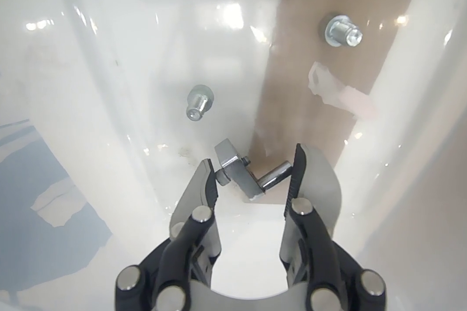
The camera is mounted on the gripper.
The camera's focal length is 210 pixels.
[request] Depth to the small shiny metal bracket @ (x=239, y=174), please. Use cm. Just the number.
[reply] 12.2
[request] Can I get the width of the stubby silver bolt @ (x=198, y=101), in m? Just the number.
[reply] 0.014
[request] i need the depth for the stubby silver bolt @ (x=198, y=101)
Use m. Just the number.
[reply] 0.106
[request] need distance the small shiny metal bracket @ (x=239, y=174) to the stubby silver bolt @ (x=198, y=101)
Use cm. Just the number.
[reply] 4.6
